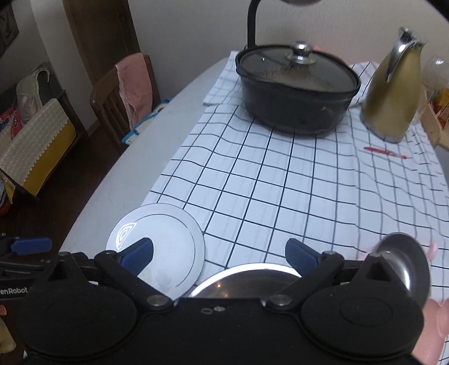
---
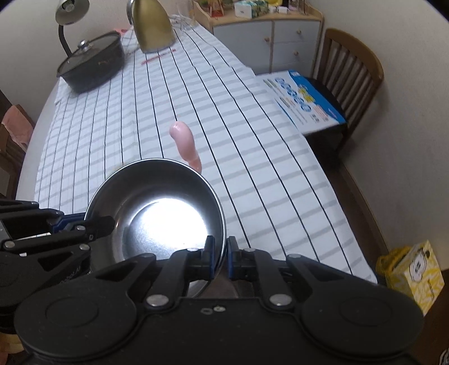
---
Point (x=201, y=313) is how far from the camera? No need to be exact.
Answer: I'd estimate 2 in.
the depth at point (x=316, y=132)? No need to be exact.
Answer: About 30 in.
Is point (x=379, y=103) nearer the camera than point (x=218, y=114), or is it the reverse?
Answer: That's point (x=218, y=114).
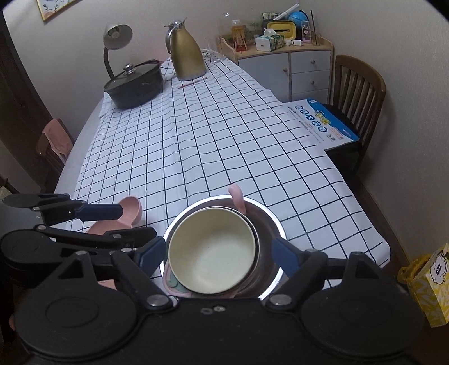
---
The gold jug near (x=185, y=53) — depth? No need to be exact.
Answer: Depth: 29 in.
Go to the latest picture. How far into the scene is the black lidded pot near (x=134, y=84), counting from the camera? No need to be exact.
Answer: The black lidded pot near (x=134, y=84) sits about 27 in away.
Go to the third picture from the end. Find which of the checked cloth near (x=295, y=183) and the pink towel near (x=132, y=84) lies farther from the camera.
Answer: I think the pink towel.
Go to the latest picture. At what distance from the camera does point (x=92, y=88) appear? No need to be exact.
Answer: About 41 in from the camera.
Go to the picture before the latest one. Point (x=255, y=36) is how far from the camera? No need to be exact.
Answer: 30 in.
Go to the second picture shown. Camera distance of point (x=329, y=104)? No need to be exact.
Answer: 33 in.
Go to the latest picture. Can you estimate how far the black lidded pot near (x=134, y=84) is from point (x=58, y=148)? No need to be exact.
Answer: Close to 32 in.
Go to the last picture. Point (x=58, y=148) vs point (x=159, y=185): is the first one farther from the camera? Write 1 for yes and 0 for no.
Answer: 1
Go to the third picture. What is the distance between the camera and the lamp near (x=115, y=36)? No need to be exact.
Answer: The depth is 26 in.
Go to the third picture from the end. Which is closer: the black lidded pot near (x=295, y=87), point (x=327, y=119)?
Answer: The black lidded pot near (x=295, y=87) sits closer.
